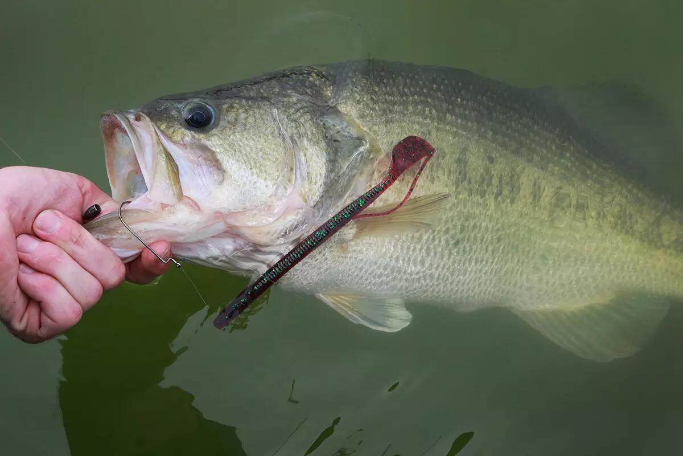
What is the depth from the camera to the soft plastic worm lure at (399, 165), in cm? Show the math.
Opposite edges: (222, 329), (423, 138)
True span parallel to the image plane ≈ 17.2 cm
Span in the image = √((423 - 222)² + (329 - 138)²) = 277 px
Focal length ≈ 1820 px
Distance = focal length · true span / span in the image = 1820 · 17.2 / 277 = 113.0 cm
